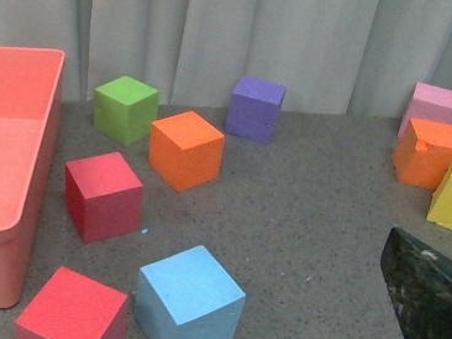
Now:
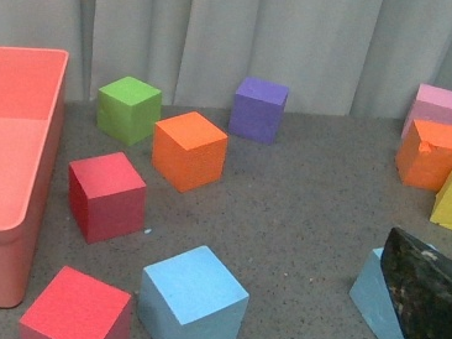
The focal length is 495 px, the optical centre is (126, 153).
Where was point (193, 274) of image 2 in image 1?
[189, 273]
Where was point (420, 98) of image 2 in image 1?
[417, 97]
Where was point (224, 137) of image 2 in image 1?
[220, 137]
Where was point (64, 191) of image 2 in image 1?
[61, 191]
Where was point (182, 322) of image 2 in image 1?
[178, 322]
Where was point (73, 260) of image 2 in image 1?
[69, 260]
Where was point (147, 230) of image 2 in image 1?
[144, 230]
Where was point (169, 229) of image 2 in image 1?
[166, 229]
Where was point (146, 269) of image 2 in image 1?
[142, 269]
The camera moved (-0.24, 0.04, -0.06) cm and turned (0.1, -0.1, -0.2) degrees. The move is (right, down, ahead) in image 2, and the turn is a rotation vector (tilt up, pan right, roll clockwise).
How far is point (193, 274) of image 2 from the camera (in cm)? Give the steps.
Same point in image 1: (189, 273)
Lens distortion: small
Corrected for the turn = (189, 273) rotated by (-0.1, 0.1, 0.2) degrees = (189, 274)
Disparity in x = 189 − 193 = -4 px, too small to triangulate
Depth ≈ 38.4 cm
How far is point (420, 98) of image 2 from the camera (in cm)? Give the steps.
Same point in image 1: (417, 97)
Lens distortion: small
Corrected for the turn = (417, 97) rotated by (-0.1, 0.1, 0.2) degrees = (418, 99)
Disparity in x = 418 − 420 = -2 px, too small to triangulate
Depth ≈ 65.7 cm
